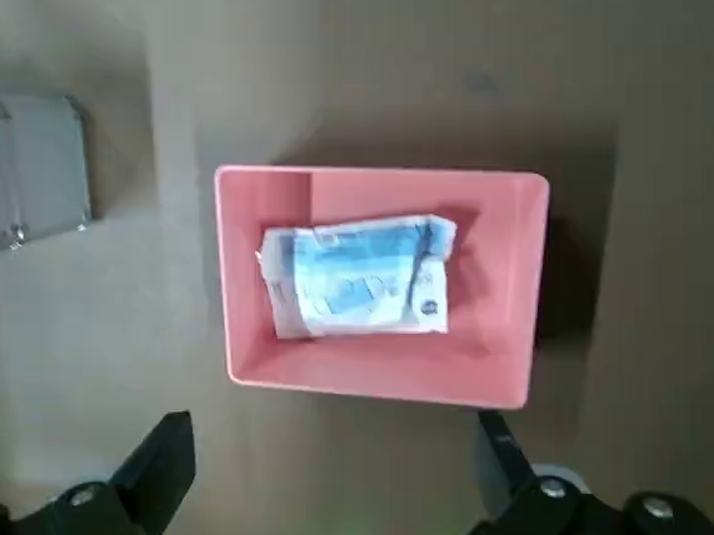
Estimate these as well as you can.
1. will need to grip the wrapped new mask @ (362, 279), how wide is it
The true width of the wrapped new mask @ (362, 279) is 0.14 metres.
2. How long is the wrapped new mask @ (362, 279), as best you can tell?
The maximum extent of the wrapped new mask @ (362, 279) is roughly 0.22 metres.
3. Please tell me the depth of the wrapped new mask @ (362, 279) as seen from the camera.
The wrapped new mask @ (362, 279) sits 0.57 metres from the camera.
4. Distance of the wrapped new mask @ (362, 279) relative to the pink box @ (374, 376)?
A straight line from the pink box @ (374, 376) to the wrapped new mask @ (362, 279) would be 0.11 metres long.
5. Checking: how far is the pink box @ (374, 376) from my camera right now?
The estimated depth of the pink box @ (374, 376) from the camera is 0.55 metres.
